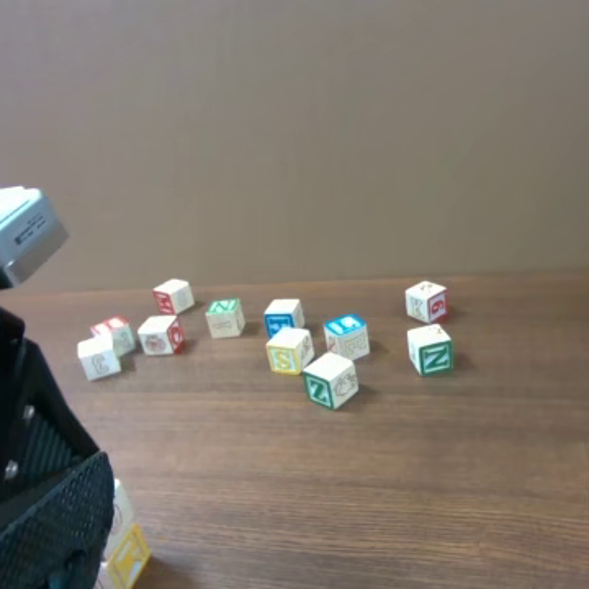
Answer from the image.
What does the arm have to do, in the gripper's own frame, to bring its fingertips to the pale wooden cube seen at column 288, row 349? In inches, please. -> left 2.9, then down 6.5, then forward 13.0
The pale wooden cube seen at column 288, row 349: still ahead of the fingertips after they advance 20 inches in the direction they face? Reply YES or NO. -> NO
